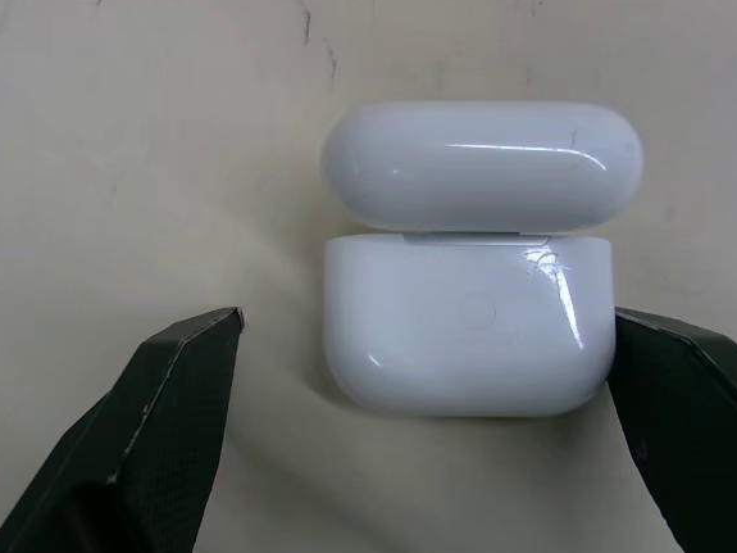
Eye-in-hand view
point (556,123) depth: 2.9 inches
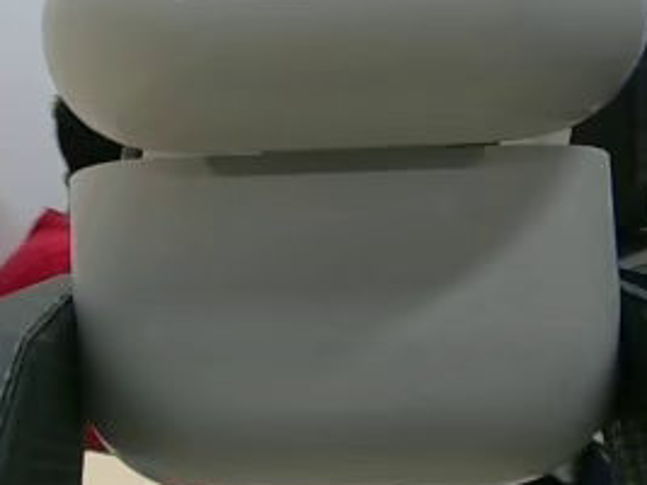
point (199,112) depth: 3.3 inches
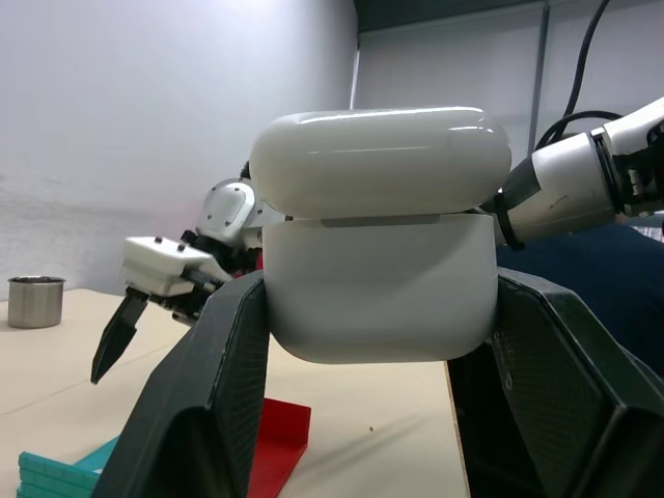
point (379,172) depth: 3.0 inches
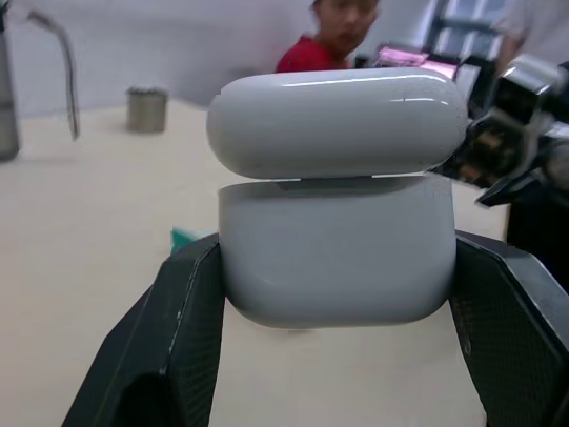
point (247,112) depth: 3.1 inches
